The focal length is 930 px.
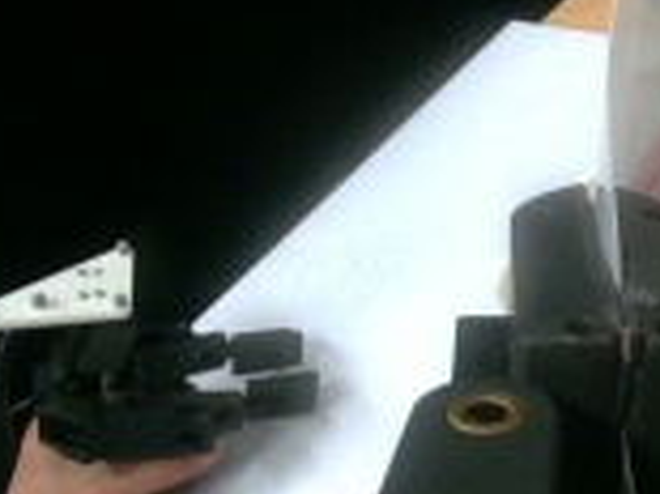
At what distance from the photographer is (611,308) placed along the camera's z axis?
0.276 feet

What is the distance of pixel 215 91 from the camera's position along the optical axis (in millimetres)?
1177

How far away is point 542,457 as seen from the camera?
2.63 inches

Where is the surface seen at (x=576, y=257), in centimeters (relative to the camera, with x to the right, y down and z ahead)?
(2.6, 0.1, 9.3)

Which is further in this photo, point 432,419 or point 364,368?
point 364,368

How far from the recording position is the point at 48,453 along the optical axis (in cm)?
49.8

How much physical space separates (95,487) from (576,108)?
367mm

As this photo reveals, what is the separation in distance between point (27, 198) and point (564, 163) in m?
0.703

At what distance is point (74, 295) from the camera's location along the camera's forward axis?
0.468 m

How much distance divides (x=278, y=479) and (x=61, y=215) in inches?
26.59

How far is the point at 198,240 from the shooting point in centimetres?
120.4

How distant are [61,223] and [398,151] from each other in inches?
21.68

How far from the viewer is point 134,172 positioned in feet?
3.761

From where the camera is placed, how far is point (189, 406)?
0.492 meters

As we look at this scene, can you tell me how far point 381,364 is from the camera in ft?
1.755

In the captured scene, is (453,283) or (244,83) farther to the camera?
(244,83)

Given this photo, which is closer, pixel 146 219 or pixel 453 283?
pixel 453 283

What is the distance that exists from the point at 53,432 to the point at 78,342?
0.145 feet

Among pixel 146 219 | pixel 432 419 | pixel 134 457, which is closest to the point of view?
pixel 432 419

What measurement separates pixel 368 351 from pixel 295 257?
0.443 feet

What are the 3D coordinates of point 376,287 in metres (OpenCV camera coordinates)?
(0.032, 0.025, 0.588)

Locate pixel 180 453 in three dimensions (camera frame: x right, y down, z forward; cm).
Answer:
(-7.2, 10.4, 49.2)

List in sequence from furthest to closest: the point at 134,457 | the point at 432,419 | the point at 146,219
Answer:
the point at 146,219 > the point at 134,457 > the point at 432,419
